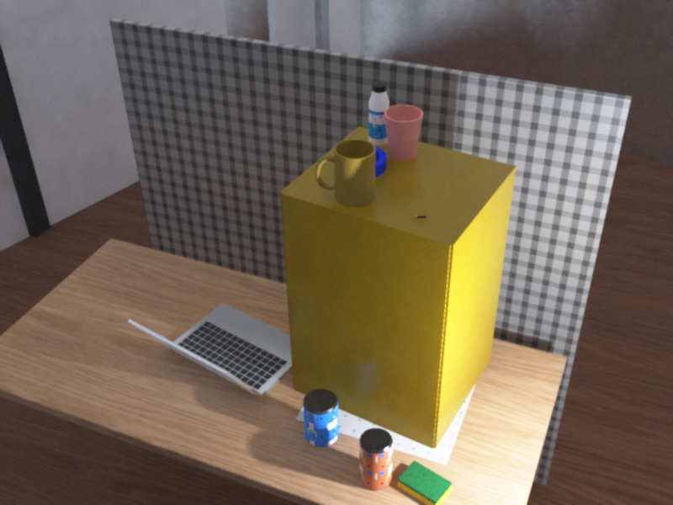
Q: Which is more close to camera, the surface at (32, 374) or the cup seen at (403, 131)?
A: The cup seen at (403, 131)
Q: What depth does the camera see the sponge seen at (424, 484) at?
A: 1.61 m
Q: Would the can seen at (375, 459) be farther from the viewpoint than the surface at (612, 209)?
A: No
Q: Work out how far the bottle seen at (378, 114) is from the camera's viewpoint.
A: 1.65 m
